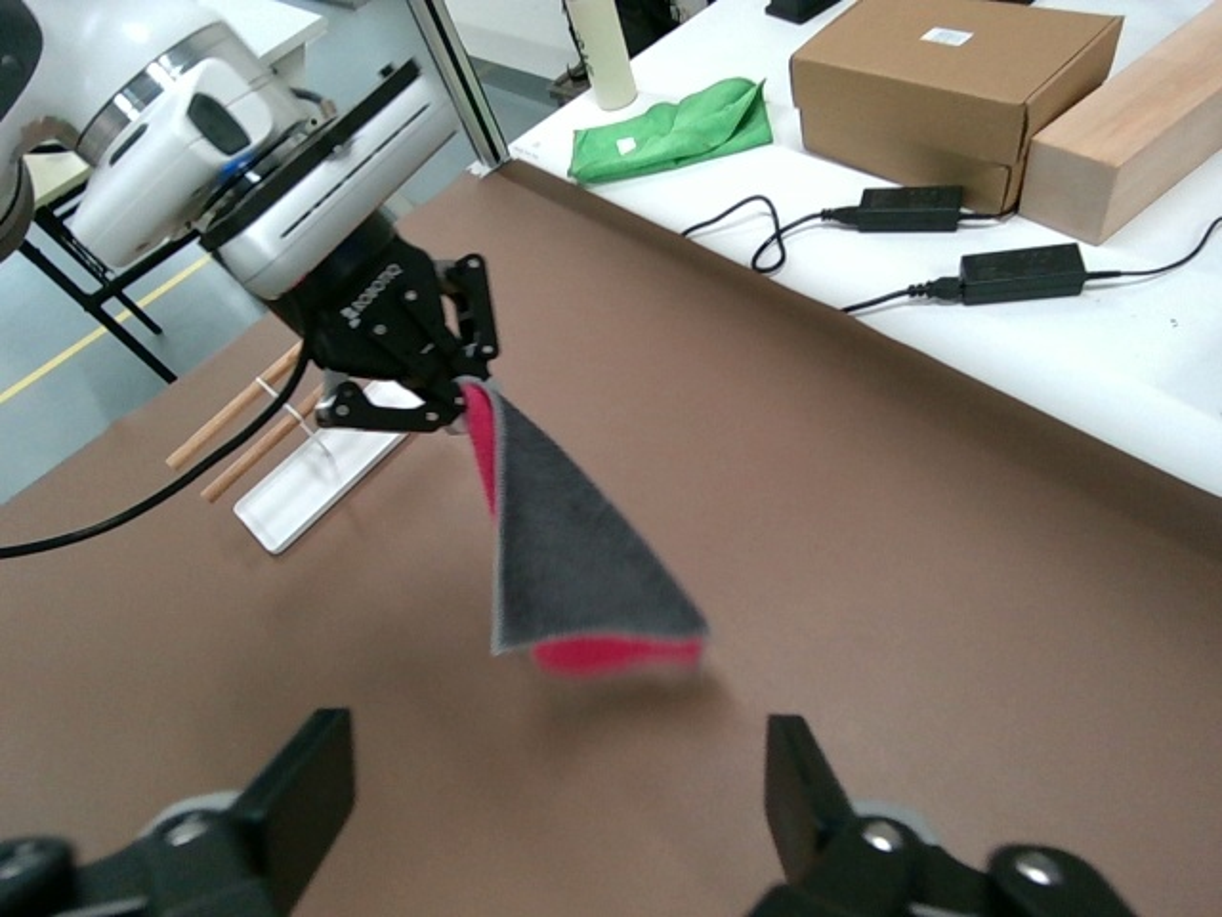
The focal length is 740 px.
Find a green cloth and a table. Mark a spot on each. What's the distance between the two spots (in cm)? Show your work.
Green cloth: at (669, 134), depth ~ 105.5 cm
Table: at (382, 669), depth ~ 68.3 cm
Offset in the image plane ~ 72.3 cm
Depth offset = 105.5 - 68.3 = 37.2 cm
Distance = sqrt(offset in the image plane**2 + depth offset**2) = sqrt(72.3**2 + 37.2**2) = 81.3 cm
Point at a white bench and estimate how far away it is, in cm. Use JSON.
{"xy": [1070, 323], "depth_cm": 71.0}
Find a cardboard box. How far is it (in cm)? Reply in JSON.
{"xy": [944, 86], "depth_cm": 77.3}
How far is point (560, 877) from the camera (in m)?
0.537
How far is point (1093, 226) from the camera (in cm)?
75.5
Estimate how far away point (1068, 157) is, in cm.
73.3
